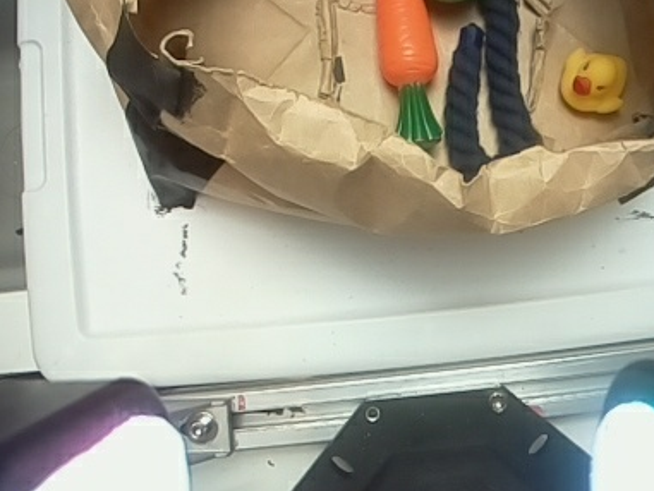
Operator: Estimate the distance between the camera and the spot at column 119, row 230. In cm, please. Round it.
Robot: Around 30 centimetres
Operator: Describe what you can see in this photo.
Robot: An open brown paper bag with crumpled edges holds an orange toy carrot with a green top, a thick dark blue rope and a yellow rubber duck. It sits on a white plastic surface with some black marks on it. In the foreground are a metal rail, a black bracket and the bright tips of what look like gripper fingers.
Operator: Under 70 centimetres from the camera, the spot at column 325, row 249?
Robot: Yes
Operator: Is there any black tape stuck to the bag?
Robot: Yes, there is black tape on the left side of the bag.
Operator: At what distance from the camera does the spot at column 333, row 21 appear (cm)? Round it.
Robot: Around 29 centimetres
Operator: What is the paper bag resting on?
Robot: It is resting on a white plastic surface with a raised rim.
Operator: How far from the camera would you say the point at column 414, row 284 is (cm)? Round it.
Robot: Around 28 centimetres
